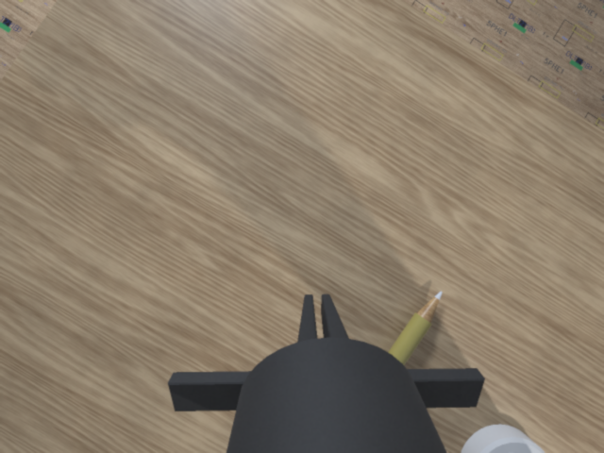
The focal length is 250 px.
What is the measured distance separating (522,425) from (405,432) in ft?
1.125

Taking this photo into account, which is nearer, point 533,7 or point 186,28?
point 186,28

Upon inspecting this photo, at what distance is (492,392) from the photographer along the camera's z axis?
0.905 feet

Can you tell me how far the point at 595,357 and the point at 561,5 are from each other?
1.570 m

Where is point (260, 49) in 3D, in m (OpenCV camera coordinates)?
(-0.045, -0.192, 0.276)

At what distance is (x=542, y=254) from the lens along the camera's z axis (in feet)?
0.924

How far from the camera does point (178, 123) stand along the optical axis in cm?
27.1

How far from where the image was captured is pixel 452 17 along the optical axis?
3.506ft

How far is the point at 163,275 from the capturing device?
0.874 feet

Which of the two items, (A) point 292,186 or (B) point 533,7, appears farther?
(B) point 533,7

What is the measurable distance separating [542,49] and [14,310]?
176.4 centimetres

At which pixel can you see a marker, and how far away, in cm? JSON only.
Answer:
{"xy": [414, 331], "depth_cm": 25.7}

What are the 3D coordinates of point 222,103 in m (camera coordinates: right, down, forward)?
(-0.086, -0.133, 0.273)

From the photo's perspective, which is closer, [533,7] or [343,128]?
[343,128]

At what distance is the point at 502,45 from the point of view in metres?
1.074

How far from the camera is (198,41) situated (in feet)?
0.898

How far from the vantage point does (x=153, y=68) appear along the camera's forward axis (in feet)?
0.890

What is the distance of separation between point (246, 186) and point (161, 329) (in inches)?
6.87
